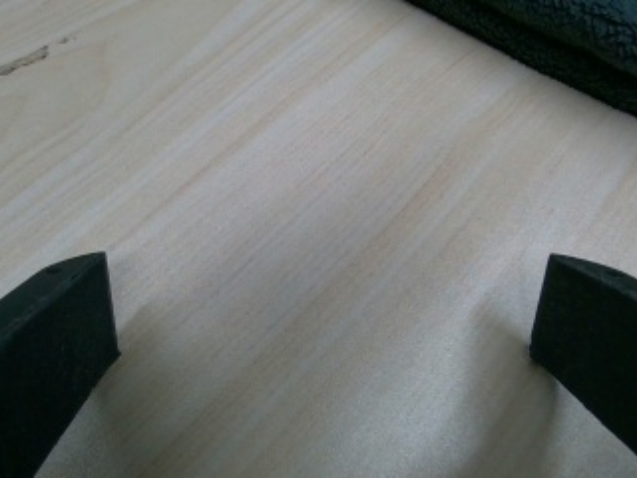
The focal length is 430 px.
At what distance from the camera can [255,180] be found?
4.63 inches

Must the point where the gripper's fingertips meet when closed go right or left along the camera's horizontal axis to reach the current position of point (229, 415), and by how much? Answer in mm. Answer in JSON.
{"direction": "left", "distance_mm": 20}

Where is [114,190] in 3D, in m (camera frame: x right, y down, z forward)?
(-0.056, -0.013, 0.113)

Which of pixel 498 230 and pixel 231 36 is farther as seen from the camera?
pixel 231 36

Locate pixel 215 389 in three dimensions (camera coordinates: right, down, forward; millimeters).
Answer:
(-23, 33, 93)

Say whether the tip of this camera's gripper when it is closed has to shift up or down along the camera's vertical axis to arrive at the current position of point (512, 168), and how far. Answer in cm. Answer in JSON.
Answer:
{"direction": "up", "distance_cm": 2.7}

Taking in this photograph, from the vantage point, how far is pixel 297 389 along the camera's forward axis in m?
0.10

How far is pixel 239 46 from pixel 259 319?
0.09 m

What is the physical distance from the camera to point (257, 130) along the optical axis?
4.93 inches

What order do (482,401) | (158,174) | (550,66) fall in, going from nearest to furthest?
(482,401)
(158,174)
(550,66)

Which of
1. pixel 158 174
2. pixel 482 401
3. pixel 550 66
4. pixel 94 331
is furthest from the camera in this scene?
pixel 550 66

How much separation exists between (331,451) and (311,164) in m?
0.07

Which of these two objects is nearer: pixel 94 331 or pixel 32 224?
pixel 94 331

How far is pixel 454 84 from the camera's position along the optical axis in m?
0.14

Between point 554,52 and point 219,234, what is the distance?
0.12m

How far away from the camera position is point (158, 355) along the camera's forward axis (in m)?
0.10

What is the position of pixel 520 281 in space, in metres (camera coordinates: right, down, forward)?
(0.049, 0.011, 0.110)

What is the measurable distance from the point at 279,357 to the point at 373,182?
0.05m

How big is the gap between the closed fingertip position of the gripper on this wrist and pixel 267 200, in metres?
0.02

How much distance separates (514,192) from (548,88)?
0.141ft

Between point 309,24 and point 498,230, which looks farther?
point 309,24

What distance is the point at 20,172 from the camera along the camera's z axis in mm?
114

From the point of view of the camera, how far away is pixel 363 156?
0.12 metres

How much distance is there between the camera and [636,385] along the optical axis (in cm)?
6.7

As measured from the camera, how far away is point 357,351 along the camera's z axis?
9.9 centimetres

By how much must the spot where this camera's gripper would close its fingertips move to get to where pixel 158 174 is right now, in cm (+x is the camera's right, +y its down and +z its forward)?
(-4.5, -2.5, 0.3)

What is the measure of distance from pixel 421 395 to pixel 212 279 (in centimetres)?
5.5
